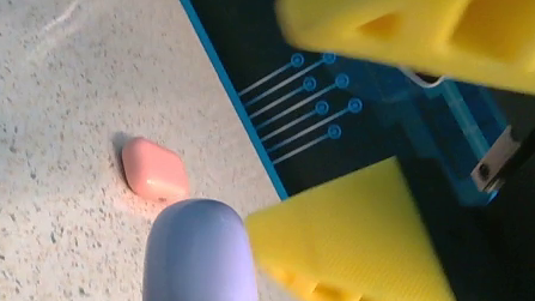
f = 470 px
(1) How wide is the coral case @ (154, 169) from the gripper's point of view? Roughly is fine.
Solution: 6 cm.
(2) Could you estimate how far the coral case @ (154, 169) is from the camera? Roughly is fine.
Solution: 33 cm.
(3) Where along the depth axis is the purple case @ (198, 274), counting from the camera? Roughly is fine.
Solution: 8 cm.
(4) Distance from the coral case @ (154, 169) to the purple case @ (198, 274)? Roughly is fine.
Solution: 25 cm.
